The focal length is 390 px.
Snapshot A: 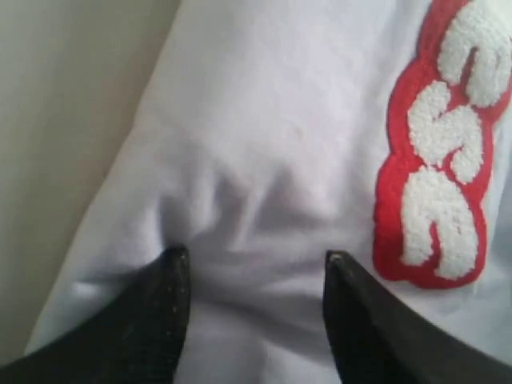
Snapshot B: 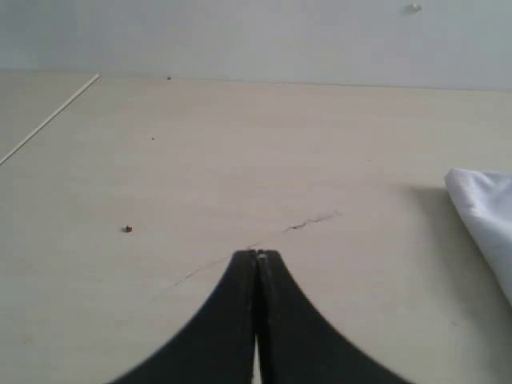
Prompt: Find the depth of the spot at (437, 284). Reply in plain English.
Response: Its depth is about 32.5 centimetres.

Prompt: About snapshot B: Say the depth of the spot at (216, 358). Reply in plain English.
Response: About 6.5 centimetres from the camera.

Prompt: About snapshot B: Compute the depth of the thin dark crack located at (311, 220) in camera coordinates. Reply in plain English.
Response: I'd say 39.1 centimetres.

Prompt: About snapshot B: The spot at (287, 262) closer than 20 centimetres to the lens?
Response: Nope

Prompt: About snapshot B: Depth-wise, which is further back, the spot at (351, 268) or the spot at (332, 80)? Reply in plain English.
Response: The spot at (332, 80) is farther.

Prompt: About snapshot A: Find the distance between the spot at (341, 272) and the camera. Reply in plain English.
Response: The spot at (341, 272) sits about 10.0 centimetres away.

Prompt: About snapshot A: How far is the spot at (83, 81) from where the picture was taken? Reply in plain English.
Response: 11.2 centimetres, roughly.

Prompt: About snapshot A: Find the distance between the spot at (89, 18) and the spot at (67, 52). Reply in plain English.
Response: Looks like 1.2 centimetres.

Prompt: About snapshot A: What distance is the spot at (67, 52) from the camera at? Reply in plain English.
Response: That's 11.0 centimetres.

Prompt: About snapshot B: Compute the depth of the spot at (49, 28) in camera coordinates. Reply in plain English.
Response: Looks like 65.8 centimetres.

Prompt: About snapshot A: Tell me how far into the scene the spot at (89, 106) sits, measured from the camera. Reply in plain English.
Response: It's 11.2 centimetres away.

